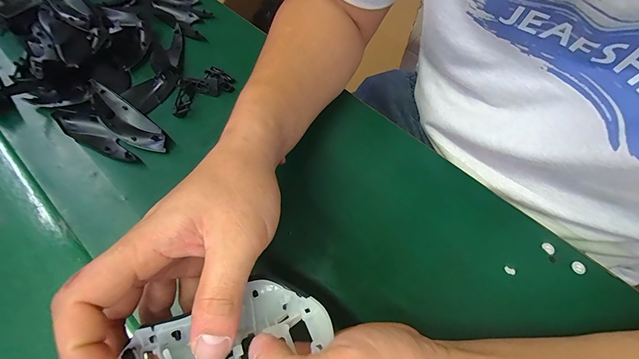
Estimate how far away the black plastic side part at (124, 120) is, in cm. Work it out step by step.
Endpoints: (91, 95), (165, 152)
Physical size ≈ 9.3 cm
Size in pixels = sqrt((165 - 91)^2 + (152 - 95)^2) = 93 px
Focal length ≈ 320 px
Distance = focal length * physical size / size in pixels = 320 * 9.3 / 93 = 32.0 cm
